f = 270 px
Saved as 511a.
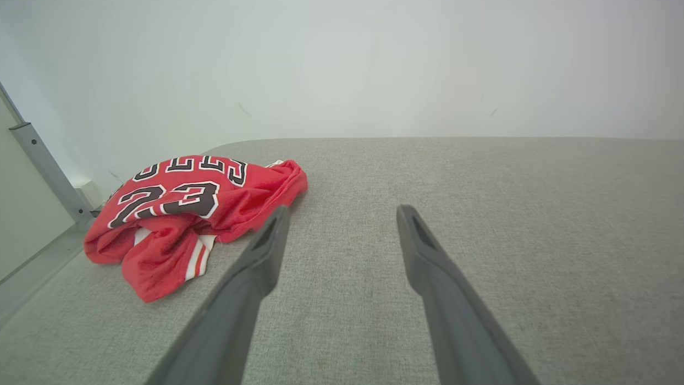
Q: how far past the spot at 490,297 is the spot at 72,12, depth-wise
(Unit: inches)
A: 15.0 inches
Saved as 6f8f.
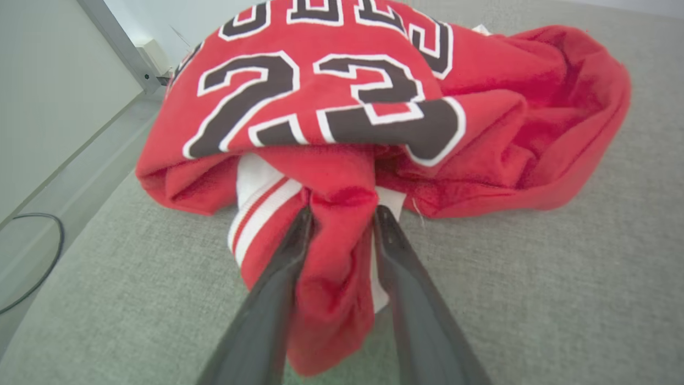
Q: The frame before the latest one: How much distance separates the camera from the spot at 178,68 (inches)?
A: 24.5 inches
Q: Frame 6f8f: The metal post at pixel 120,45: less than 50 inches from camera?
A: yes
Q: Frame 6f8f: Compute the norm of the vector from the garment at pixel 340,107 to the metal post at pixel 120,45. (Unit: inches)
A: 30.4 inches
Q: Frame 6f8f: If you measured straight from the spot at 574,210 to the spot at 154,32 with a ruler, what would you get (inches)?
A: 34.7 inches
